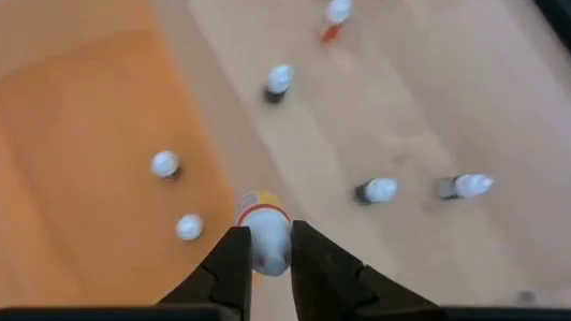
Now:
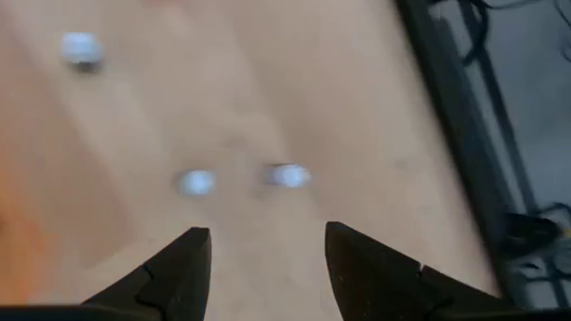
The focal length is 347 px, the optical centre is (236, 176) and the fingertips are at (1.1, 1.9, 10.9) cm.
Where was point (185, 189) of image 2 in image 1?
[359, 202]
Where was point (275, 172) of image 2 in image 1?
[446, 186]
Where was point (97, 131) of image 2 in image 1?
[282, 150]
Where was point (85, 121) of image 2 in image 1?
[273, 142]
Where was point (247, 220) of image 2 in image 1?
[421, 234]
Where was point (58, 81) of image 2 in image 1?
[251, 109]
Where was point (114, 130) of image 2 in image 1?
[296, 149]
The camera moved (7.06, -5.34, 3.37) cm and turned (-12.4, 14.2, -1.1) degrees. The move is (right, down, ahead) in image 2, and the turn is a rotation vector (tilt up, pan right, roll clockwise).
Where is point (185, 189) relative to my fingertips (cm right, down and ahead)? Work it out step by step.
In image 1: (359, 202)
Lens distortion: small
Without the rotation = (359, 202) rotated by (12.4, -14.2, 1.1) degrees = (269, 128)
Parallax in x = 269 − 185 = 84 px
Pixels from centre = 269 − 236 = 33 px
Depth = (focal length × move right − pixels from centre × move ahead) ÷ parallax = (347 × 7.06 − 33 × 3.37) ÷ 84 = (2449.82 − 111.21) ÷ 84 = 2338.61 ÷ 84 = 27.8 cm
Right of the camera = (x − centre x) × depth ÷ focal length = (185 − 236) × 27.8 ÷ 347 = -4.1 cm
Down from the camera = (y − centre y) × depth ÷ focal length = (189 − 176) × 27.8 ÷ 347 = 1.0 cm
From the fingertips = (right, down, depth) − fingertips = (-4.1, 1.0, 27.8) − (1.1, 1.9, 10.9) = (-5.2, -0.9, 16.9) cm
Between the fingers? no
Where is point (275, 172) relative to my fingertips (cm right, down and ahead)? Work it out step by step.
In image 1: (446, 186)
Lens distortion: small
Without the rotation = (446, 186) rotated by (12.4, -14.2, 1.1) degrees = (344, 116)
Parallax in x = 344 − 275 = 69 px
Pixels from centre = 344 − 236 = 108 px
Depth = (focal length × move right − pixels from centre × move ahead) ÷ parallax = (347 × 7.06 − 108 × 3.37) ÷ 69 = (2449.82 − 363.96) ÷ 69 = 2085.86 ÷ 69 = 30.2 cm
Right of the camera = (x − centre x) × depth ÷ focal length = (275 − 236) × 30.2 ÷ 347 = 3.4 cm
Down from the camera = (y − centre y) × depth ÷ focal length = (172 − 176) × 30.2 ÷ 347 = -0.3 cm
From the fingertips = (right, down, depth) − fingertips = (3.4, -0.3, 30.2) − (1.1, 1.9, 10.9) = (2.3, -2.2, 19.3) cm
Between the fingers? no
